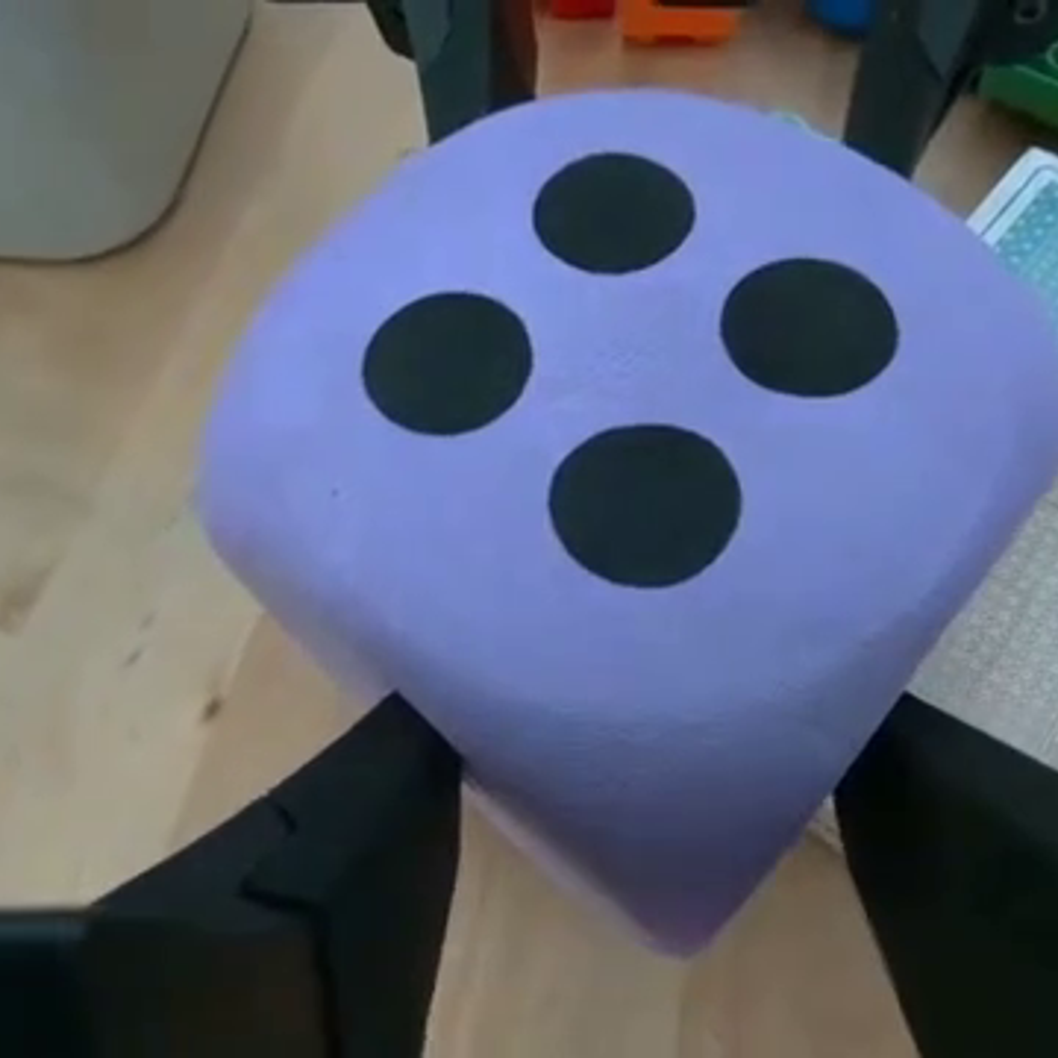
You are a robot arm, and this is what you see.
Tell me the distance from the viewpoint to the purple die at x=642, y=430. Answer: 3.1 in or so.
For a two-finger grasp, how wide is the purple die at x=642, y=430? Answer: Probably around 2.6 in.
